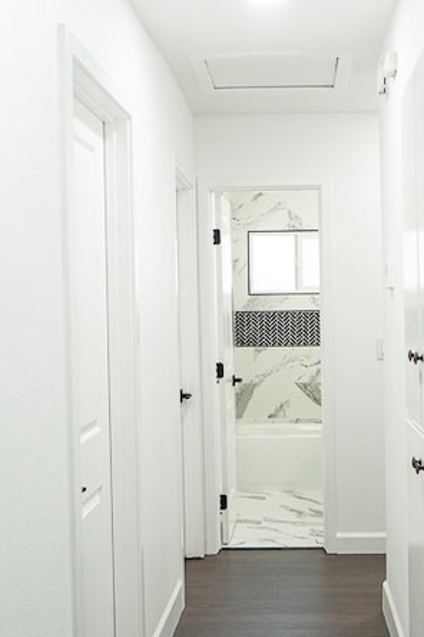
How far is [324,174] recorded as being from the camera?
15.4 feet

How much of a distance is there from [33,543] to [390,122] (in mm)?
2162

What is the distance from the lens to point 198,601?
4.04m

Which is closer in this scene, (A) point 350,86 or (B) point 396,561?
(B) point 396,561

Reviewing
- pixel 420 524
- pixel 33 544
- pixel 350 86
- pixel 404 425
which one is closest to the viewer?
pixel 33 544

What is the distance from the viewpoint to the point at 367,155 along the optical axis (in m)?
4.67

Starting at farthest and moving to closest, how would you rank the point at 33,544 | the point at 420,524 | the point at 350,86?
the point at 350,86 → the point at 420,524 → the point at 33,544

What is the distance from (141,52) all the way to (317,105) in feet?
5.20

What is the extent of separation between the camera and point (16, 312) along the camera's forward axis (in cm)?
179

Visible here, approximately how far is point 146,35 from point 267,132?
4.71 feet

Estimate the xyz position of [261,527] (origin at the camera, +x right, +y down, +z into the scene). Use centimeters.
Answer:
(32, 135, 538)

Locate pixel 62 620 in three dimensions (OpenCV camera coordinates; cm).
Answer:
(-36, 73, 204)

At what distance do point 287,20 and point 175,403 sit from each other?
1743 mm

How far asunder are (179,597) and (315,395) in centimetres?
334

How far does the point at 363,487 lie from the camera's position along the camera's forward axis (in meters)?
4.72

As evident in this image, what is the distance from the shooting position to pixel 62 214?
213cm

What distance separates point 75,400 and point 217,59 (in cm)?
212

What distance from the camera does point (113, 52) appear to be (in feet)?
9.14

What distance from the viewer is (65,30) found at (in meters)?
2.17

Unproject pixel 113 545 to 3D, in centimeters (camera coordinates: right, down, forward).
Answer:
(-34, 79, 294)

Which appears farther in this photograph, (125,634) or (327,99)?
(327,99)

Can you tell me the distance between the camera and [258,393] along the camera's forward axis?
7.01 m
